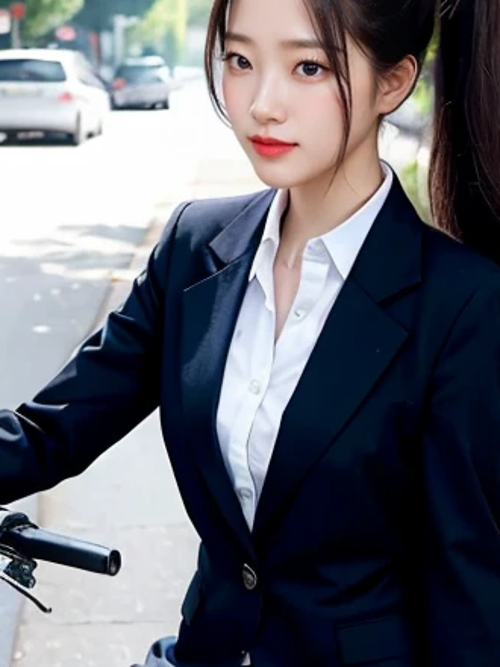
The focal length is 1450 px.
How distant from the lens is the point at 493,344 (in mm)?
1666

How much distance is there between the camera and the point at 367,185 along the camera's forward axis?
1.82m

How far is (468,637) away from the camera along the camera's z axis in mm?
1637

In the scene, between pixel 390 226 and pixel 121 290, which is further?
pixel 121 290

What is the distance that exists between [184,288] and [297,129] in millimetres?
300

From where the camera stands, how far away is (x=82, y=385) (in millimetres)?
1934

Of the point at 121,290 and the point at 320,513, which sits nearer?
the point at 320,513

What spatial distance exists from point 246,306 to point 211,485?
0.80 ft

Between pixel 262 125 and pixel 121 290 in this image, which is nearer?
pixel 262 125

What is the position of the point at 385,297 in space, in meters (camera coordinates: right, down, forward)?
(0.16, -0.04, 1.72)

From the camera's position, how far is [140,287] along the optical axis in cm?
196

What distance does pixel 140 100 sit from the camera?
33.4 meters

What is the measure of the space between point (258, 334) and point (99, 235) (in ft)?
38.4

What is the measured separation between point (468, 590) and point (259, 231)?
55 centimetres

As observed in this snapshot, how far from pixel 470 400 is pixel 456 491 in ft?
0.34

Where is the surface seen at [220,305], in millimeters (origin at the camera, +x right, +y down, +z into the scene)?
(-37, -35, 1842)

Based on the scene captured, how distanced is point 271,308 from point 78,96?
23.0 meters

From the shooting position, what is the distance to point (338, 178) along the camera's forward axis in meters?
1.81

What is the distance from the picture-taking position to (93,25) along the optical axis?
51647 mm

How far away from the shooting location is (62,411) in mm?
1918

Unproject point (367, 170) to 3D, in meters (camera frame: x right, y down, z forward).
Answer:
(0.15, -0.20, 1.82)
